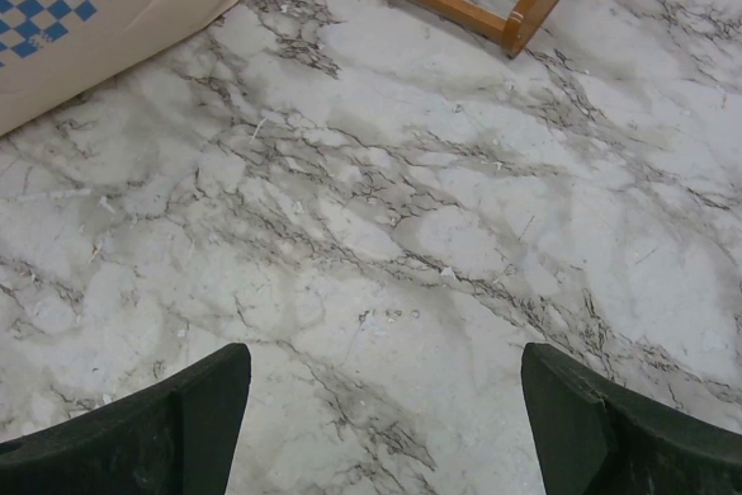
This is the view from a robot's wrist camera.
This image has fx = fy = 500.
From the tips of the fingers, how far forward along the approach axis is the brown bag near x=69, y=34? 26.9 centimetres.
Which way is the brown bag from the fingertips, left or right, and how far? Left 21.9 centimetres.
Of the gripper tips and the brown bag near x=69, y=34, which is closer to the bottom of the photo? The gripper tips.
